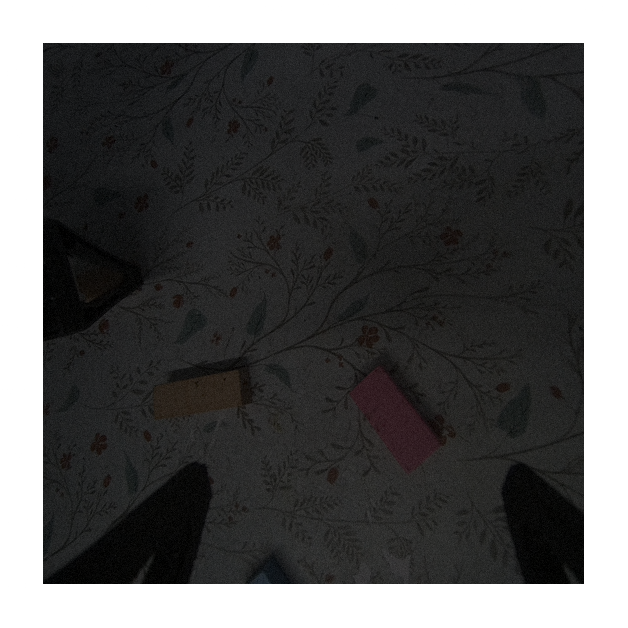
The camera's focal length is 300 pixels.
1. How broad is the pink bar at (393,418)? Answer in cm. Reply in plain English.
The true width of the pink bar at (393,418) is 2.9cm.
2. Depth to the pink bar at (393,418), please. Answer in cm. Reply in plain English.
The z-distance from the camera to the pink bar at (393,418) is 19.7cm.
